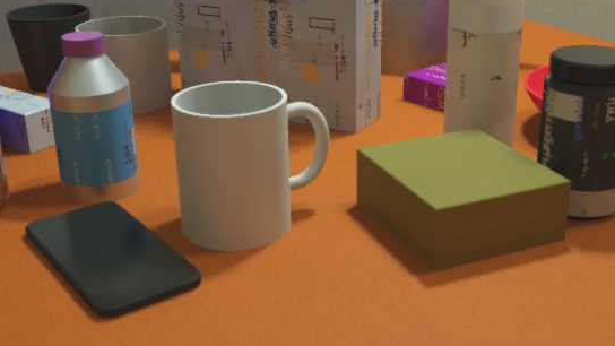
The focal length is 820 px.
the cup at (x=43, y=37) depth from viewpoint:
87.0cm
the point at (x=84, y=77) z-depth:
60.7cm
the point at (x=301, y=22) camera distance:
75.5cm
farther from lens, the point at (x=235, y=62) or the point at (x=462, y=31):
the point at (x=235, y=62)
the cup at (x=43, y=37) → the bottle at (x=93, y=123) length:
30.2cm
viewer distance to the bottle at (x=93, y=123):
61.3cm
the point at (x=462, y=31) ↔ the point at (x=84, y=77) distance:
29.5cm
Euclidean the point at (x=235, y=62)–the point at (x=80, y=40):
22.6cm
